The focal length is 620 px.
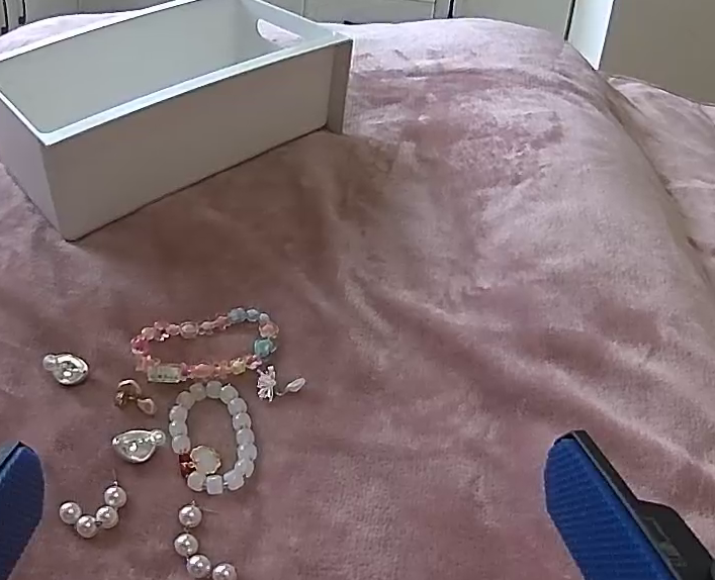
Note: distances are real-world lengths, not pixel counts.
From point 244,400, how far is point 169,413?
1.71 inches

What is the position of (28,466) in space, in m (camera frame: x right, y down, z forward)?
(-0.060, 0.034, 0.101)

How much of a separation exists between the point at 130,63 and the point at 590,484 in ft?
1.865

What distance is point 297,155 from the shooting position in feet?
1.756

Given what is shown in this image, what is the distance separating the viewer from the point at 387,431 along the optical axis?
13.01 inches

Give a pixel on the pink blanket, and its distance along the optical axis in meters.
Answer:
[549, 318], 0.356 meters

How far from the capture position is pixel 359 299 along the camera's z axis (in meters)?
0.406

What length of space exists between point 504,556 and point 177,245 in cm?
30.3

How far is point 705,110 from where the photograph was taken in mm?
792

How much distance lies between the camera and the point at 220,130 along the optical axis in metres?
0.481

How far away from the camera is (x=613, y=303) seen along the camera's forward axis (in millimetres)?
358

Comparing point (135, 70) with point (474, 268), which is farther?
point (135, 70)

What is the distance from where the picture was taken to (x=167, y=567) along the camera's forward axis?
269mm

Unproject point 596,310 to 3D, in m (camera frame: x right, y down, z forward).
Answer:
(0.144, 0.013, 0.355)

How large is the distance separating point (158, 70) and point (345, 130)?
0.653 feet

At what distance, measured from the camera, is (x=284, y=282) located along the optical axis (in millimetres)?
413

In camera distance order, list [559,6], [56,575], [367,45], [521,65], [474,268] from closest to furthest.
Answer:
[56,575] → [474,268] → [521,65] → [367,45] → [559,6]

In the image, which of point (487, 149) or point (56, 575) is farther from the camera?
point (487, 149)
